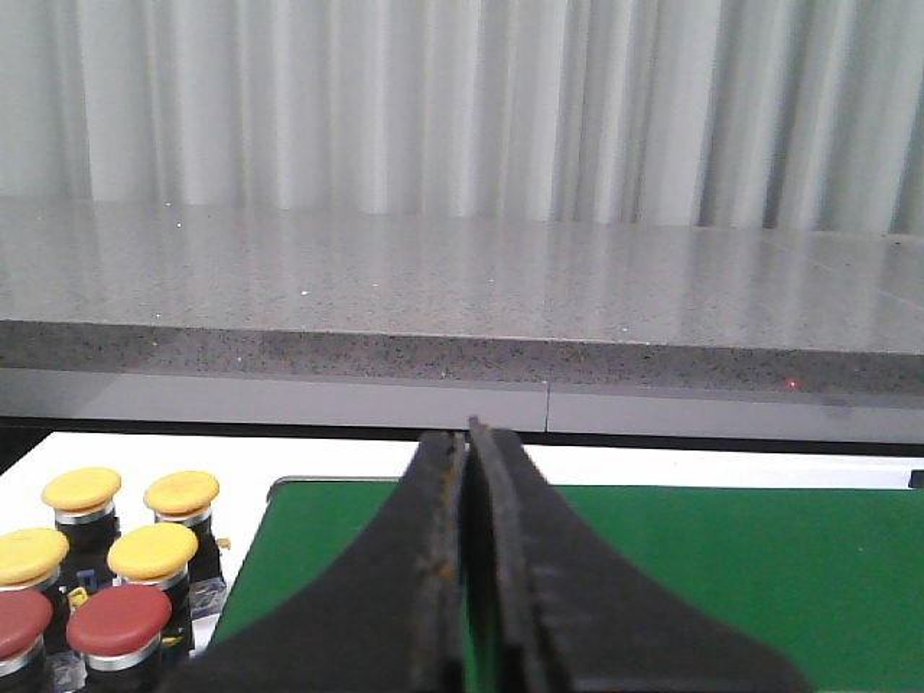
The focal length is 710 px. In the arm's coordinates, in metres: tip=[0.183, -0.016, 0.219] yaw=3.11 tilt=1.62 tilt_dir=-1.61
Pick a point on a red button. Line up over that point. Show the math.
Red button: pixel (117, 621)
Where the gripper would land: below the picture
Offset right in the picture: about -0.131 m
Offset up in the picture: about 0.136 m
Picture right, in the arm's axes = (cos(yaw), sin(yaw)) = (cos(3.11), sin(3.11)) = (-1.000, 0.032)
Picture up, in the arm's axes = (-sin(yaw), cos(yaw)) = (-0.032, -1.000)
Move = offset right * picture right + offset up * picture up = -0.131 * (-1.000, 0.032) + 0.136 * (-0.032, -1.000) = (0.127, -0.140) m
Goal = tip + move = (0.183, -0.016) + (0.127, -0.140) = (0.310, -0.156) m
Length of the move = sqrt(0.127^2 + (-0.140)^2) = 0.189 m
Already lined up (within 0.02 m)? 0.189 >= 0.02, so no
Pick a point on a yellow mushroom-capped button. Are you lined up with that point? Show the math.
Yellow mushroom-capped button: pixel (81, 490)
Where the gripper would land: below the picture
Offset right in the picture: about -0.193 m
Offset up in the picture: about 0.234 m
Picture right, in the arm's axes = (cos(yaw), sin(yaw)) = (cos(3.11), sin(3.11)) = (-1.000, 0.032)
Picture up, in the arm's axes = (-sin(yaw), cos(yaw)) = (-0.032, -1.000)
Move = offset right * picture right + offset up * picture up = -0.193 * (-1.000, 0.032) + 0.234 * (-0.032, -1.000) = (0.186, -0.240) m
Goal = tip + move = (0.183, -0.016) + (0.186, -0.240) = (0.369, -0.256) m
Length of the move = sqrt(0.186^2 + (-0.240)^2) = 0.304 m
Lined up (within 0.02 m)? 0.304 >= 0.02, so no
